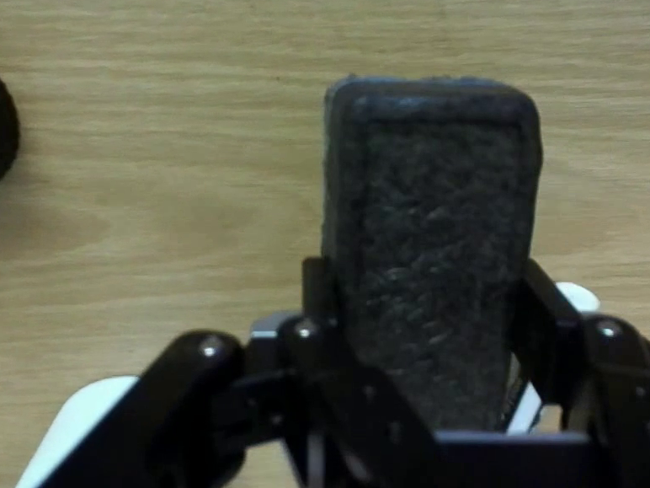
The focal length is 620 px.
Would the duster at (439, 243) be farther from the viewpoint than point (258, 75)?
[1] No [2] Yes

[1] No

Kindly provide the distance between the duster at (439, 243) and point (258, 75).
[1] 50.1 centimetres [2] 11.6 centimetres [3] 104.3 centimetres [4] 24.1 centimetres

[2] 11.6 centimetres

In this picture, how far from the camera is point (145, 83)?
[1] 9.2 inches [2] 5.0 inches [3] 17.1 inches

[1] 9.2 inches

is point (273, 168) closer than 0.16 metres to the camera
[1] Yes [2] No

[2] No

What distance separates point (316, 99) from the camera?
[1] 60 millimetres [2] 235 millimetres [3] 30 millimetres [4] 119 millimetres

[2] 235 millimetres

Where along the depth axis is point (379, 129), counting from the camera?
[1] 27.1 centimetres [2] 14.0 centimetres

[2] 14.0 centimetres

